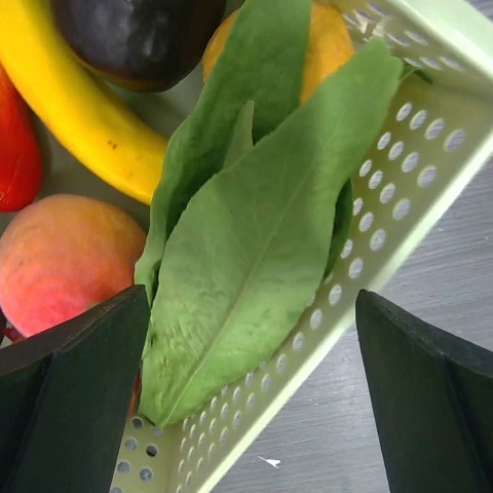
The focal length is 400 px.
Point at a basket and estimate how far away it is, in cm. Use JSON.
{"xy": [447, 123], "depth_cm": 14.1}
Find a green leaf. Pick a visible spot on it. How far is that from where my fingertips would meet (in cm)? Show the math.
Where the fingertips would meet: at (251, 294), depth ≈ 14.9 cm
Green leaf: at (247, 254), depth ≈ 14.8 cm
Forward = object depth - fingertip depth = 14.8 - 14.9 = -0.1 cm
Right of the fingertips ≈ -0.2 cm
Down from the fingertips ≈ -1.5 cm
Straight-line distance = sqrt(forward^2 + right^2 + down^2) = sqrt((-0.1)^2 + (-0.2)^2 + (-1.5)^2) = 1.5 cm
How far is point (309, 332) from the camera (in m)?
0.17
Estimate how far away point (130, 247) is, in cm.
18.1
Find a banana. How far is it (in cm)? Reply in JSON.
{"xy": [90, 122], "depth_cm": 16.4}
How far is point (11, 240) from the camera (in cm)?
16.6
